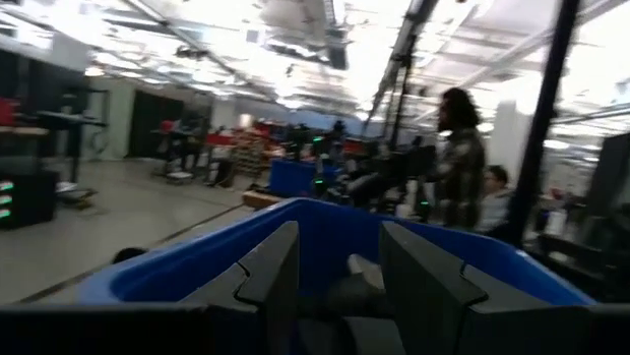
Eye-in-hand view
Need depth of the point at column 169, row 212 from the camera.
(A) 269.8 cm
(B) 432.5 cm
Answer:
B
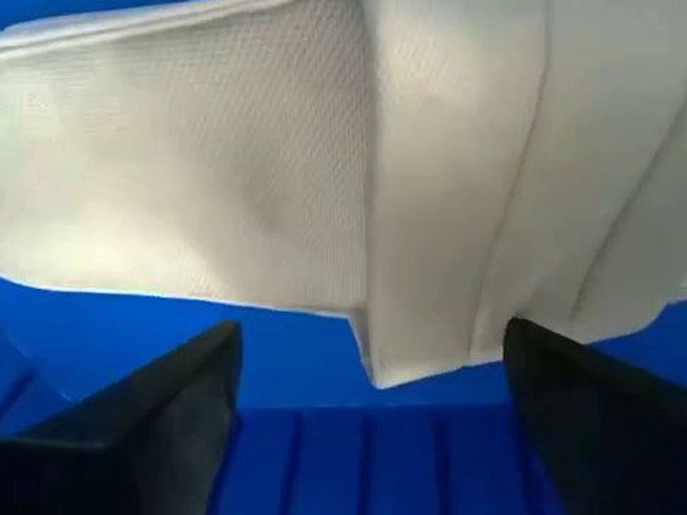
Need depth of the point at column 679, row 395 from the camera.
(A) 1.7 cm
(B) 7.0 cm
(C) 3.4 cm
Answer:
B
